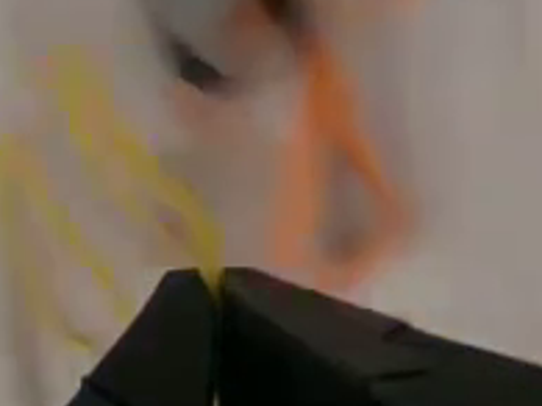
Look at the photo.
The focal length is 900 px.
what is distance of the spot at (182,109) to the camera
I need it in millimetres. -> About 198 millimetres
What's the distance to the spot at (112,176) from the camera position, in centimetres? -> About 19.6 centimetres
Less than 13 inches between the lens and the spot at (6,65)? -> Yes
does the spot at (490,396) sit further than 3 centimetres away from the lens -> Yes
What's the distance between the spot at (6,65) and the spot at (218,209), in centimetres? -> About 5.7 centimetres
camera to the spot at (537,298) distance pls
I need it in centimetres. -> About 22.4 centimetres
